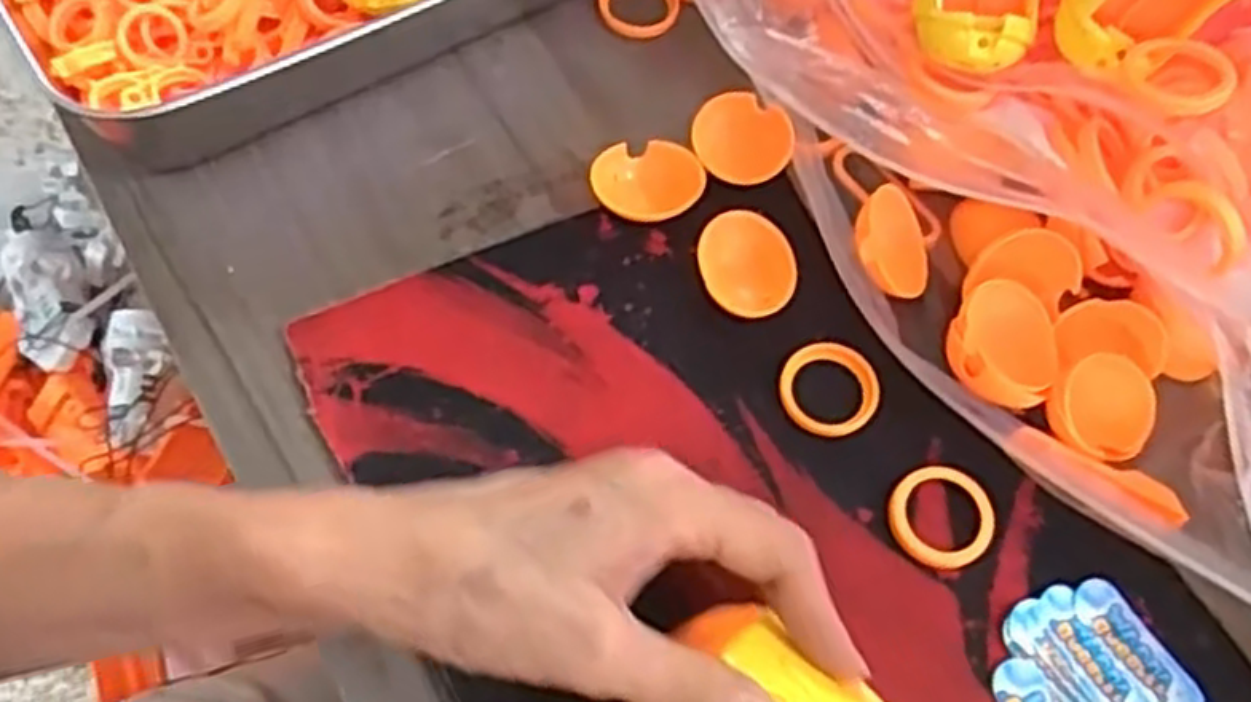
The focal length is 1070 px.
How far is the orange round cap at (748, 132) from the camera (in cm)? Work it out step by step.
Endpoints: (690, 137), (794, 137)
True size ≈ 4.2 cm
Size in the image = 794 - 690 = 104 px
Depth = focal length * true size / size in the image = 1070 * 4.2 / 104 = 43.2 cm
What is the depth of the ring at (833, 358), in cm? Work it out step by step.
Endpoints: (777, 389), (880, 389)
True size ≈ 3.8 cm
Size in the image = 880 - 777 = 103 px
Depth = focal length * true size / size in the image = 1070 * 3.8 / 103 = 39.5 cm
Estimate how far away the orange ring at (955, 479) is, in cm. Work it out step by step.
Endpoints: (886, 516), (996, 516)
True size ≈ 3.8 cm
Size in the image = 996 - 886 = 110 px
Depth = focal length * true size / size in the image = 1070 * 3.8 / 110 = 37.0 cm
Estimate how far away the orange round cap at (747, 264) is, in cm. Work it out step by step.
Endpoints: (745, 209), (745, 319)
True size ≈ 4.2 cm
Size in the image = 319 - 209 = 110 px
Depth = focal length * true size / size in the image = 1070 * 4.2 / 110 = 40.9 cm
